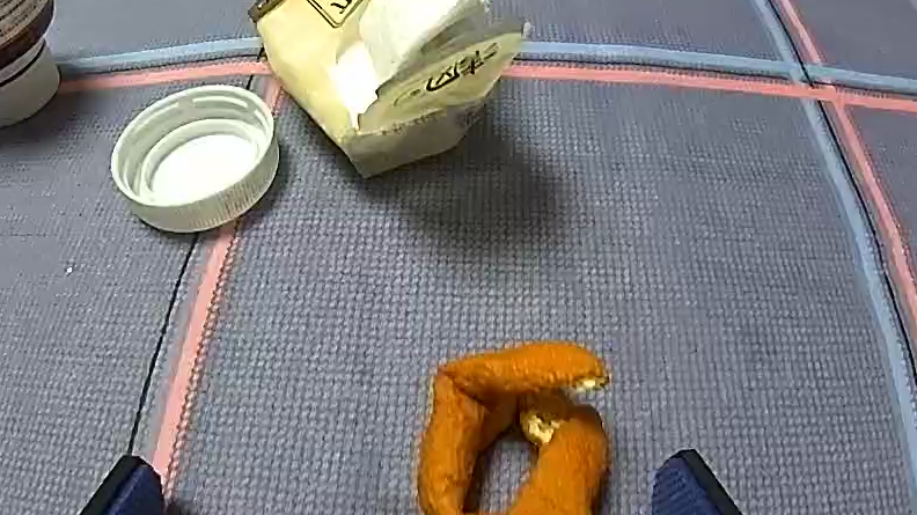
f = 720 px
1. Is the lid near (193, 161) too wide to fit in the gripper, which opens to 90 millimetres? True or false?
false
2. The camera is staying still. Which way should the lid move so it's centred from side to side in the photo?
right
